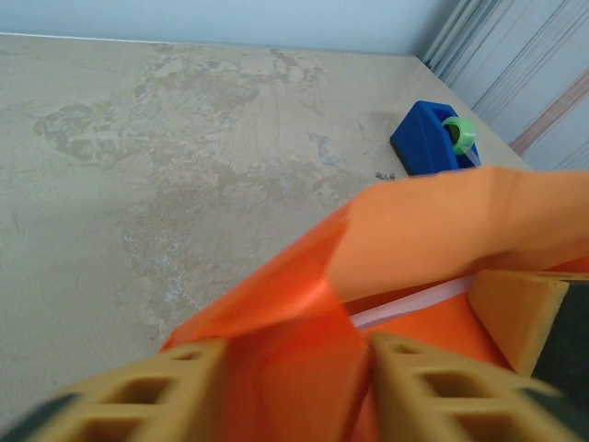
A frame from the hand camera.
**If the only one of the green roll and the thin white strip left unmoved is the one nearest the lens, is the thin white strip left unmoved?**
Yes.

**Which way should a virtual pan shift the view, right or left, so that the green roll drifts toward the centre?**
Right.

